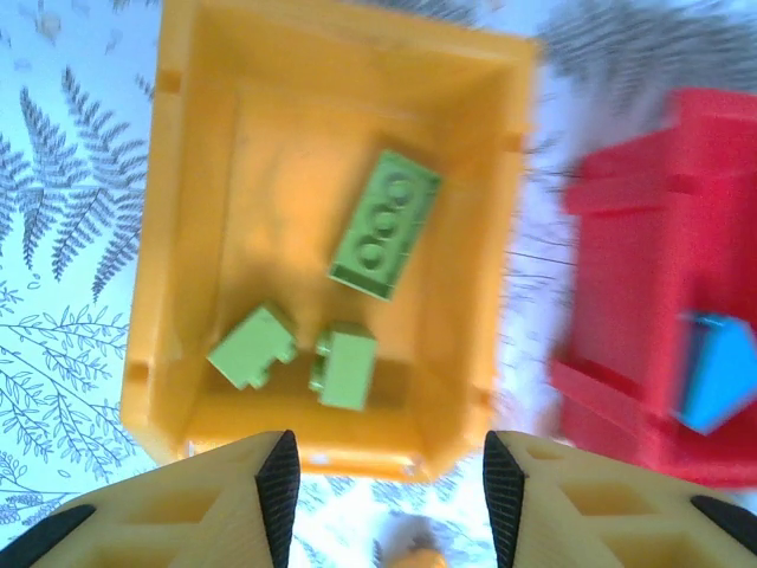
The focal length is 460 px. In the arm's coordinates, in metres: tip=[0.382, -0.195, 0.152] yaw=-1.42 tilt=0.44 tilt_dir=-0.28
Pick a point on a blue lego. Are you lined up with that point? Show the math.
Blue lego: pixel (722, 385)
Where the gripper would land: (342, 353)
Offset right in the picture ≈ 0.187 m
Offset up in the picture ≈ -0.026 m
Picture right, in the arm's axes = (cos(yaw), sin(yaw)) = (cos(-1.42), sin(-1.42)) = (0.150, -0.989)
Picture up, in the arm's axes = (-sin(yaw), cos(yaw)) = (0.989, 0.150)
Move = offset right × picture right + offset up × picture up = 0.187 × (0.150, -0.989) + (-0.026) × (0.989, 0.150) = (0.002, -0.189) m
New position = tip + move = (0.382, -0.195) + (0.002, -0.189) = (0.384, -0.384) m
Length of the move = √(0.002² + (-0.189)²) = 0.189 m
Lined up (within 0.02 m)? 0.189 ≥ 0.02, so no
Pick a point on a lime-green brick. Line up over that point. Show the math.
Lime-green brick: pixel (343, 369)
Where the gripper would land: (342, 353)
Offset right in the picture ≈ 0.001 m
Offset up in the picture ≈ -0.007 m
Picture right, in the arm's axes = (cos(yaw), sin(yaw)) = (cos(-1.42), sin(-1.42)) = (0.150, -0.989)
Picture up, in the arm's axes = (-sin(yaw), cos(yaw)) = (0.989, 0.150)
Move = offset right × picture right + offset up × picture up = 0.001 × (0.150, -0.989) + (-0.007) × (0.989, 0.150) = (-0.007, -0.002) m
New position = tip + move = (0.382, -0.195) + (-0.007, -0.002) = (0.375, -0.197) m
Length of the move = √((-0.007)² + (-0.002)²) = 0.007 m
Lined up to begin with (within 0.02 m)? 0.007 < 0.02, so yes
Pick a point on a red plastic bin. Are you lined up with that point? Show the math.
Red plastic bin: pixel (664, 201)
Where the gripper would land: (342, 353)
Offset right in the picture ≈ 0.113 m
Offset up in the picture ≈ 0.059 m
Picture right, in the arm's axes = (cos(yaw), sin(yaw)) = (cos(-1.42), sin(-1.42)) = (0.150, -0.989)
Picture up, in the arm's axes = (-sin(yaw), cos(yaw)) = (0.989, 0.150)
Move = offset right × picture right + offset up × picture up = 0.113 × (0.150, -0.989) + 0.059 × (0.989, 0.150) = (0.075, -0.103) m
New position = tip + move = (0.382, -0.195) + (0.075, -0.103) = (0.457, -0.298) m
Length of the move = √(0.075² + (-0.103)²) = 0.127 m
Lined up (within 0.02 m)? 0.127 ≥ 0.02, so no
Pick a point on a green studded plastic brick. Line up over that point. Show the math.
Green studded plastic brick: pixel (393, 210)
Where the gripper would land: (342, 353)
Offset right in the picture ≈ 0.027 m
Offset up in the picture ≈ 0.062 m
Picture right, in the arm's axes = (cos(yaw), sin(yaw)) = (cos(-1.42), sin(-1.42)) = (0.150, -0.989)
Picture up, in the arm's axes = (-sin(yaw), cos(yaw)) = (0.989, 0.150)
Move = offset right × picture right + offset up × picture up = 0.027 × (0.150, -0.989) + 0.062 × (0.989, 0.150) = (0.065, -0.017) m
New position = tip + move = (0.382, -0.195) + (0.065, -0.017) = (0.447, -0.212) m
Length of the move = √(0.065² + (-0.017)²) = 0.067 m
Lined up to begin with (within 0.02 m)? 0.067 ≥ 0.02, so no
